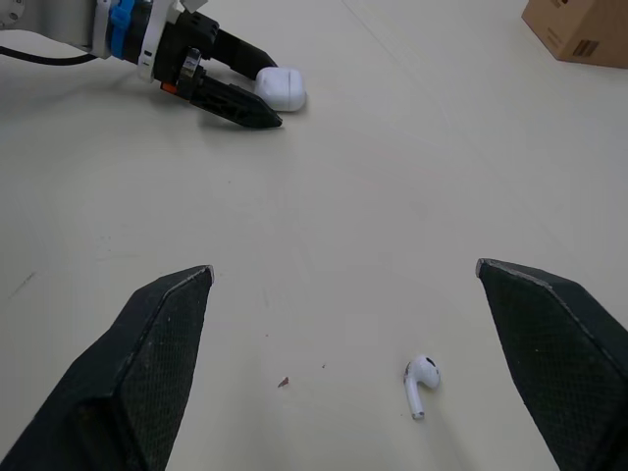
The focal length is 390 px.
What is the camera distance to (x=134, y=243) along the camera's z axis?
0.235 m

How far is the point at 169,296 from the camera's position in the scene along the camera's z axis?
77mm

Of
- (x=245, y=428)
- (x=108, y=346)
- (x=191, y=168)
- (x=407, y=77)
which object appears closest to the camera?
(x=108, y=346)

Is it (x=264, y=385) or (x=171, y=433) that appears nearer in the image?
(x=171, y=433)

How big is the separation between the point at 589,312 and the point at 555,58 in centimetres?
57.7

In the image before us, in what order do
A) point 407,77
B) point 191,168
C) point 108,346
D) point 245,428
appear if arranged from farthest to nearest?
point 407,77 > point 191,168 > point 245,428 > point 108,346

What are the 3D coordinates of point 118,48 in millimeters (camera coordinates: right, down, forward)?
(-151, -144, 291)

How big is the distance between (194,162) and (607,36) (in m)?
0.537

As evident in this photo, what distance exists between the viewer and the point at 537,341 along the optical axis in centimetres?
7.8

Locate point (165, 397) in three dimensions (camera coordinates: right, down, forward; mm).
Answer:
(-28, 30, 71)

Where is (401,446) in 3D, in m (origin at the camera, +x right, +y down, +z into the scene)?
(0.040, 0.098, 0.176)

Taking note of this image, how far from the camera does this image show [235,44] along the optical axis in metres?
0.340

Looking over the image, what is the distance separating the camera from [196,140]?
306mm

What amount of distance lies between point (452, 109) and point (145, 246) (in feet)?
1.058

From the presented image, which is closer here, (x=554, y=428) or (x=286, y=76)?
(x=554, y=428)

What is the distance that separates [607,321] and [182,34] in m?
0.317

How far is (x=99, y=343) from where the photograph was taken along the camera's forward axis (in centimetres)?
6.5

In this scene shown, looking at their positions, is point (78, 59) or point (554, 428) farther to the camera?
point (78, 59)

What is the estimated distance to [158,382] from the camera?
0.225 ft

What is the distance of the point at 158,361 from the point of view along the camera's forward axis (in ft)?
0.225

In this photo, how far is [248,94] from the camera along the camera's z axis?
1.012 ft

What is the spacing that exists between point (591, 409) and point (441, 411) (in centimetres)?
14.0

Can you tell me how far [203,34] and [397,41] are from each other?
0.933ft
